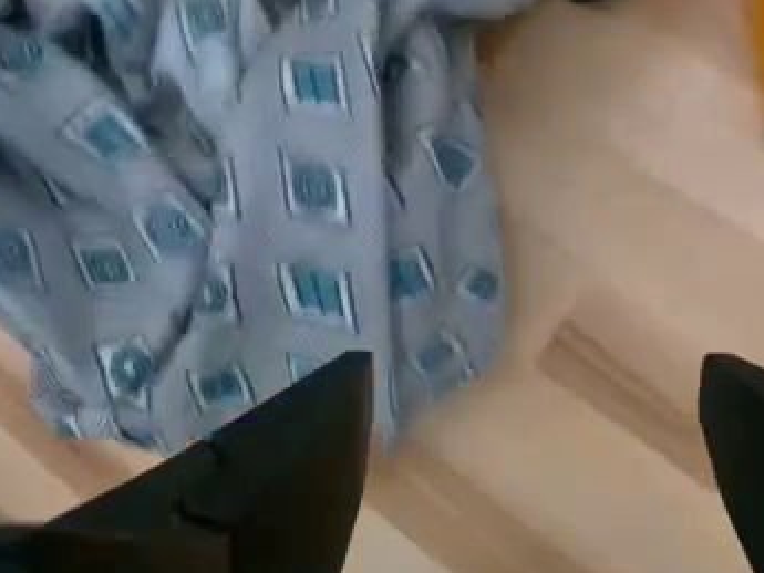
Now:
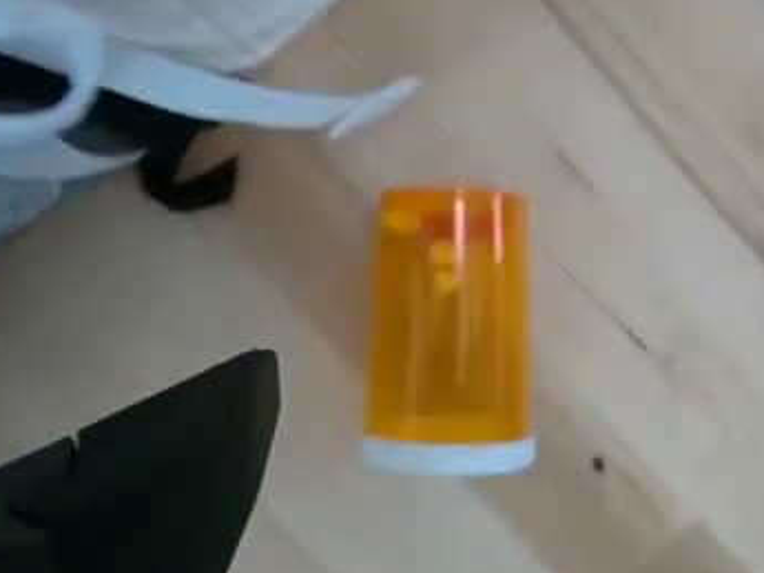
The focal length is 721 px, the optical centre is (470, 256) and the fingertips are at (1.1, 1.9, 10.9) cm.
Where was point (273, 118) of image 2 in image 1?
out of view
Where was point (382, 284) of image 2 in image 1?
[761, 10]
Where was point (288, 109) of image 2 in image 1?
out of view
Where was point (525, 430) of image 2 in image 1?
out of view
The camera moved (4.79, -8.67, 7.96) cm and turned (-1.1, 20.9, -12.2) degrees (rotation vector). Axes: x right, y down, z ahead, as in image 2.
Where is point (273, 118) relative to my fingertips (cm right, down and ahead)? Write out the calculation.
In image 1: out of view, so can't triangulate
Depth by eye ≈ 16.7 cm
Right of the camera = (x − centre x) × depth ÷ focal length = (273 − 470) × 16.7 ÷ 721 = -4.6 cm
Down from the camera = (y − centre y) × depth ÷ focal length = (118 − 256) × 16.7 ÷ 721 = -3.2 cm
Offset = (right, down, depth) − fingertips = (-4.6, -3.2, 16.7) − (1.1, 1.9, 10.9) = (-5.7, -5.1, 5.8) cm
Between the fingers? no
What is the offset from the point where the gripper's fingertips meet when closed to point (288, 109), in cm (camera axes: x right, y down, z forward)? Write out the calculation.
In image 1: out of view, so can't triangulate
Depth by eye ≈ 16.7 cm
Right of the camera = (x − centre x) × depth ÷ focal length = (288 − 470) × 16.7 ÷ 721 = -4.2 cm
Down from the camera = (y − centre y) × depth ÷ focal length = (109 − 256) × 16.7 ÷ 721 = -3.4 cm
Offset = (right, down, depth) − fingertips = (-4.2, -3.4, 16.7) − (1.1, 1.9, 10.9) = (-5.3, -5.3, 5.8) cm
Between the fingers? no
